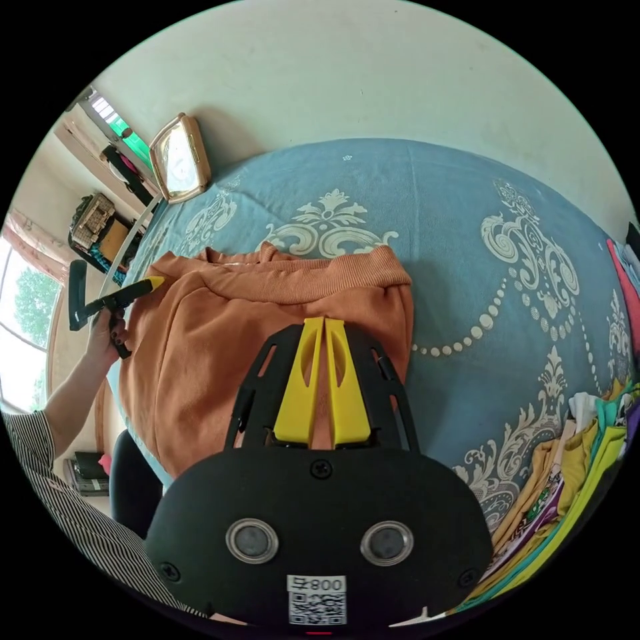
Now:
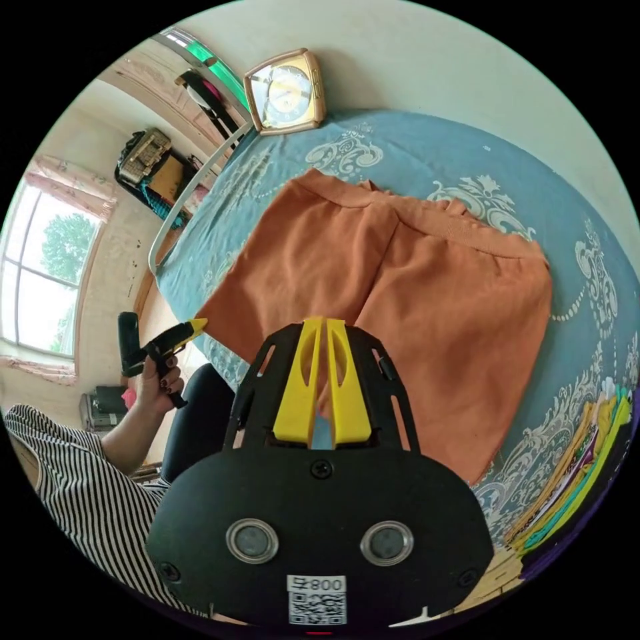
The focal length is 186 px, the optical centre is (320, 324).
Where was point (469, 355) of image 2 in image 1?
hidden
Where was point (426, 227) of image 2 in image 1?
[232, 290]
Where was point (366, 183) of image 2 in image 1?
[203, 252]
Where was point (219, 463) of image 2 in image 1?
on the gripper
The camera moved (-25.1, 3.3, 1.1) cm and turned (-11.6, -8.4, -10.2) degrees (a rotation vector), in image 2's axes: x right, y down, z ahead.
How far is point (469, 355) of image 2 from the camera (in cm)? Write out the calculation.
Match in image 1: hidden, so can't triangulate
Depth ≈ 19.0 cm
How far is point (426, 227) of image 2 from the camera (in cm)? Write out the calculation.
Match in image 1: (232, 290)
Lens distortion: too large to triangulate
Depth ≈ 25.1 cm
